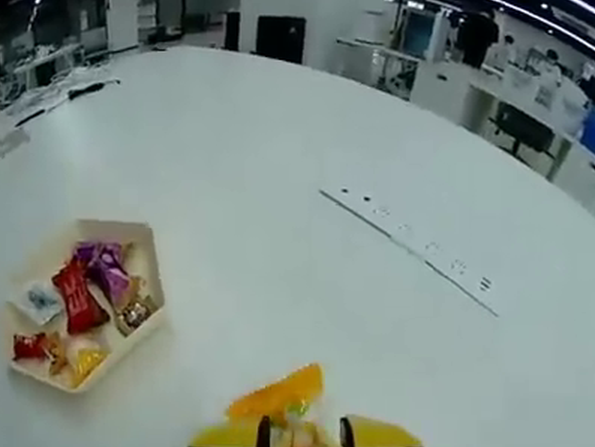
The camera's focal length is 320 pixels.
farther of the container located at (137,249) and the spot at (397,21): spot at (397,21)
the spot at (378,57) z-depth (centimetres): 291.2
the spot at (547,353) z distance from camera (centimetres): 26.8
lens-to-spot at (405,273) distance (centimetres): 34.6
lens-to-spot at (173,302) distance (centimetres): 29.0
